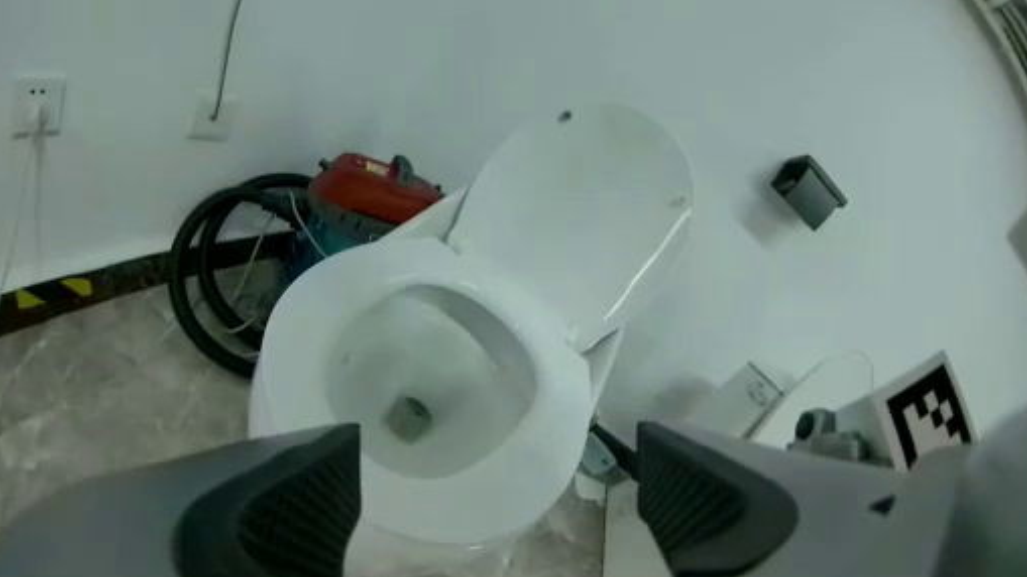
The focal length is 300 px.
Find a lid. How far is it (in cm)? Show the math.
Position in the image: (580, 206)
Endpoints: (504, 143), (665, 275)
Apparent size = √((665 - 504)² + (275 - 143)²) = 208 px
Physical size ≈ 35.5 cm
Depth = focal length · physical size / apparent size = 300 · 35.5 / 208 = 51.2 cm
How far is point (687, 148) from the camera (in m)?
0.698
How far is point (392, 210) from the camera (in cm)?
61.3
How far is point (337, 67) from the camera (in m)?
0.583
